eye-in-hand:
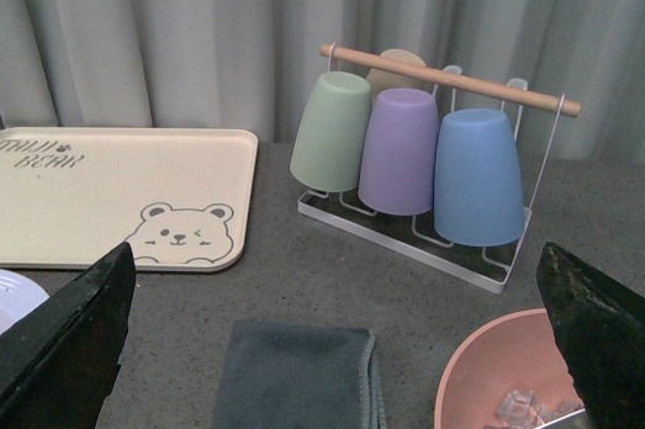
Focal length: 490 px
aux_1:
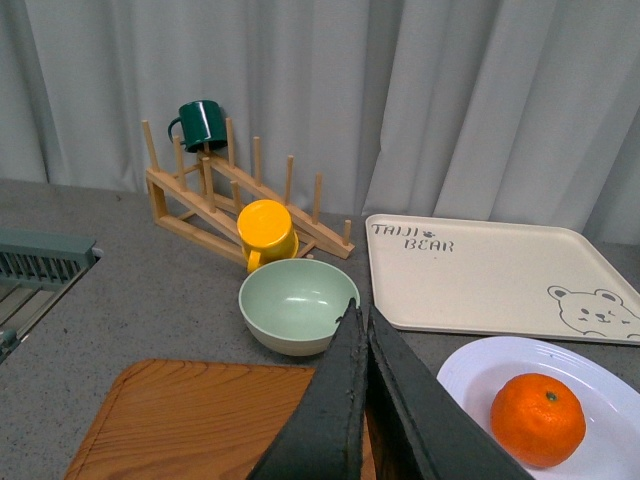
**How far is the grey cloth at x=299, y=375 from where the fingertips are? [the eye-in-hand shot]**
31.6 centimeters away.

